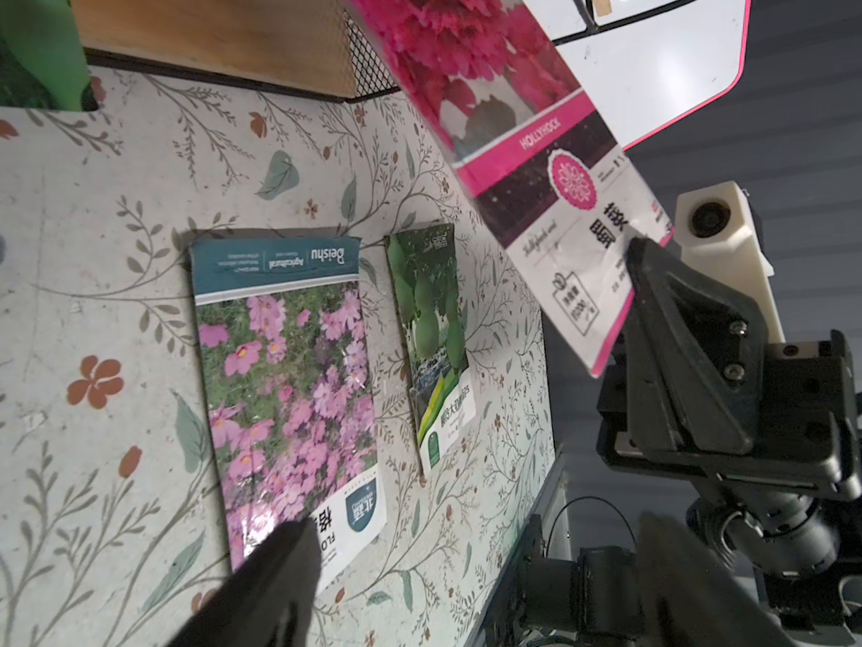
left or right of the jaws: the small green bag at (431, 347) left
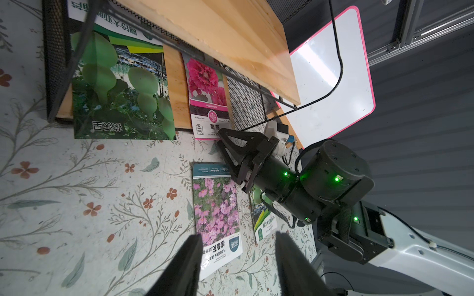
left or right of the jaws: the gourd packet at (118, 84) left
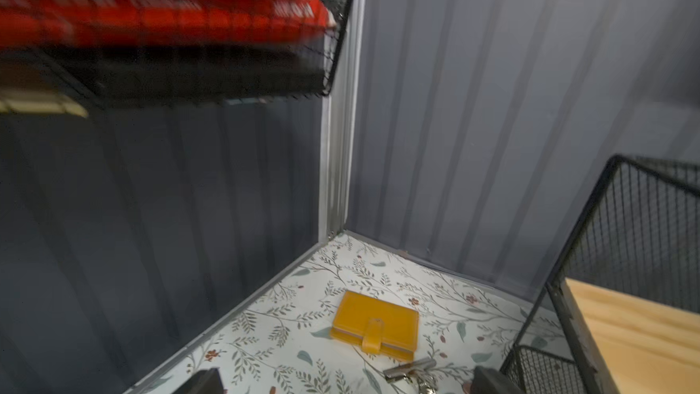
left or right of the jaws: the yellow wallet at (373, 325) right
